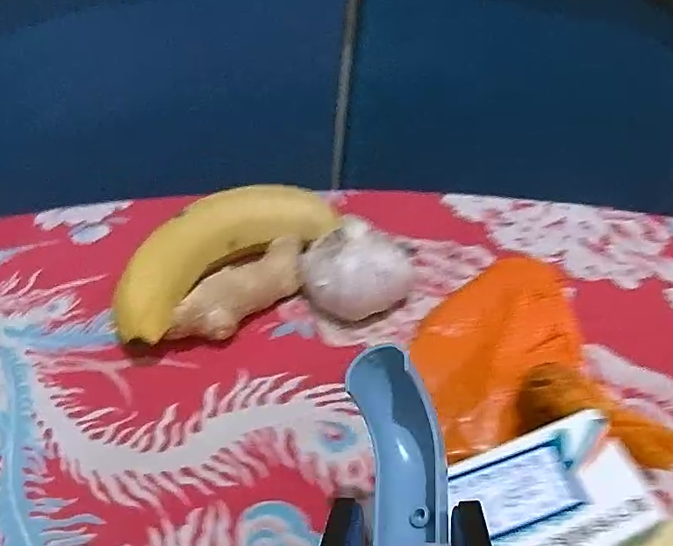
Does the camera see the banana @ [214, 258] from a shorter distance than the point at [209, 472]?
no
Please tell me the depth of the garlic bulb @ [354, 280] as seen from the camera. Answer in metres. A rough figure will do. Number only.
0.25
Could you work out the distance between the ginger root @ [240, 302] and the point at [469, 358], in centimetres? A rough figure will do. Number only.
11
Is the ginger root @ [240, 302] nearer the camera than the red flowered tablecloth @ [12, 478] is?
no
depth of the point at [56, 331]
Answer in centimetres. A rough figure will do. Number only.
26
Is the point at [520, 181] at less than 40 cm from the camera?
no
